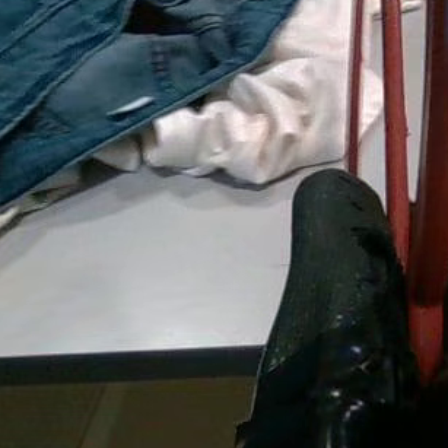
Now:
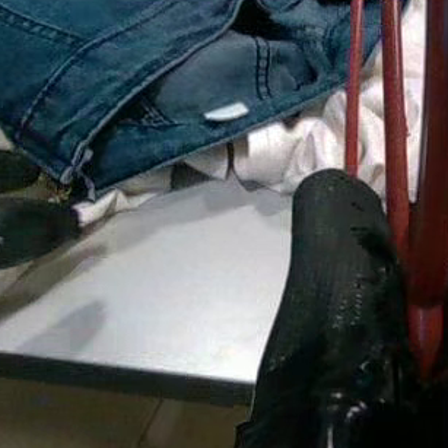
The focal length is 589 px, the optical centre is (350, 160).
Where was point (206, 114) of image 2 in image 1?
[109, 112]
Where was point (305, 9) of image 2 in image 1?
[201, 0]
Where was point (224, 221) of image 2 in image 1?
[140, 209]
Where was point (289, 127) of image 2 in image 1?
[197, 110]
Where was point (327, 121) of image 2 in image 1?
[234, 101]
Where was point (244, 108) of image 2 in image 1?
[148, 98]
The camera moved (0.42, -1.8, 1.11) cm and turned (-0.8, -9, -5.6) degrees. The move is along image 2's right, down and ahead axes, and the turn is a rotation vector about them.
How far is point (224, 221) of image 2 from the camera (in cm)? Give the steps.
Match in image 1: (140, 209)
Lens distortion: small
With the camera's turn undone = (140, 209) rotated by (0.8, 9, 5.6) degrees = (236, 183)
Shift in y = 183 - 221 = -38 px
Pixels from centre = 183 - 160 = 23 px
Depth = (focal length × move down - pixels from centre × move ahead) / shift = (589 × (-1.8) - 23 × 1.11) / (-38) = (-1060.2 - 25.53) / (-38) = -1085.73 / (-38) = 28.6 cm
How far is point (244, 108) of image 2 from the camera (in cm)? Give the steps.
Match in image 1: (148, 98)
Lens distortion: small
With the camera's turn undone = (148, 98) rotated by (0.8, 9, 5.6) degrees = (254, 78)
Shift in y = 78 - 108 = -30 px
Pixels from centre = 78 - 160 = -82 px
Depth = (focal length × move down - pixels from centre × move ahead) / shift = (589 × (-1.8) - (-82) × 1.11) / (-30) = (-1060.2 - (-91.02)) / (-30) = -969.18 / (-30) = 32.3 cm
